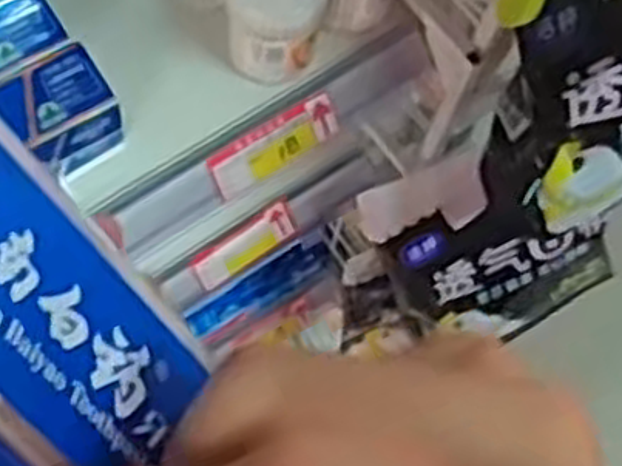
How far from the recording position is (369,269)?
904 mm

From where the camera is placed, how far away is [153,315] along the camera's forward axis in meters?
0.243

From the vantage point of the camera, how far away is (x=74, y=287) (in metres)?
0.222

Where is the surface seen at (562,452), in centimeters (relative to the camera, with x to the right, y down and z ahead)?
(4.4, 3.9, 20.1)

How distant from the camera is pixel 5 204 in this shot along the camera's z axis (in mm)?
210

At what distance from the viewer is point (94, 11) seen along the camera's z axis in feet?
2.138

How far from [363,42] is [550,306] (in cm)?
34.8

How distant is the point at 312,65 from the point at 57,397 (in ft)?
1.530

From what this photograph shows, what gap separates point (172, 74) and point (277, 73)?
66 millimetres

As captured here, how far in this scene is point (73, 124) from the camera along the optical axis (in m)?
0.561

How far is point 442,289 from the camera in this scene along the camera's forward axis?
2.810 feet

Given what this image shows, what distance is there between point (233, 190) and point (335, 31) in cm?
11.7

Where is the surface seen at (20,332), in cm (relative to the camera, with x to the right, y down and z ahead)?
(-5.8, 2.0, 20.6)

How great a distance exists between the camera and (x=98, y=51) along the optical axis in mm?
647

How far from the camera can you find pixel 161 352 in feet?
0.796

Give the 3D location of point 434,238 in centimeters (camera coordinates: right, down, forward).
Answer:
(8.9, 0.3, 82.6)
